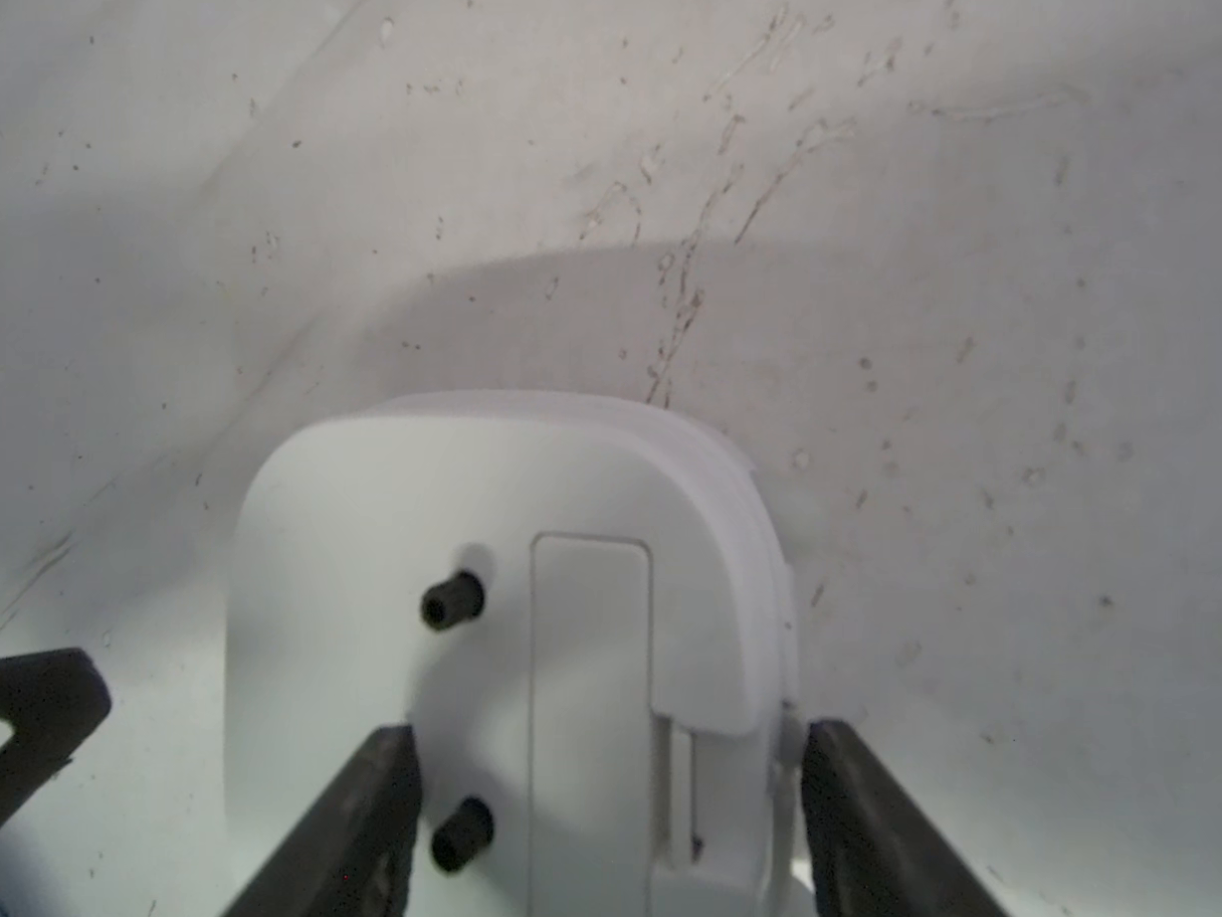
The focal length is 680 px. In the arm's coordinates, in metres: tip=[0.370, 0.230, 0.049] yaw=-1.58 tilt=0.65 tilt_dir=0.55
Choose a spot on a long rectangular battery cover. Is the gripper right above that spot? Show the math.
Long rectangular battery cover: at (592, 672)
Spot straight below the gripper: (609, 760)
Gap right in the image: about 0.000 m
Gap up in the image: about 0.013 m
Image right, in the arm's axes = (cos(yaw), sin(yaw)) = (cos(-1.58), sin(-1.58)) = (-0.009, -1.000)
Image up, in the arm's axes = (-sin(yaw), cos(yaw)) = (1.000, -0.009)
Move = gap right * image right + gap up * image up = 0.000 * (-0.009, -1.000) + 0.013 * (1.000, -0.009) = (0.013, 0.000) m
Target = tip + move = (0.370, 0.230) + (0.013, 0.000) = (0.383, 0.230) m
Distance to move = sqrt(0.013^2 + 0.000^2) = 0.013 m
Lined up (within 0.02 m)? 0.013 < 0.02, so yes
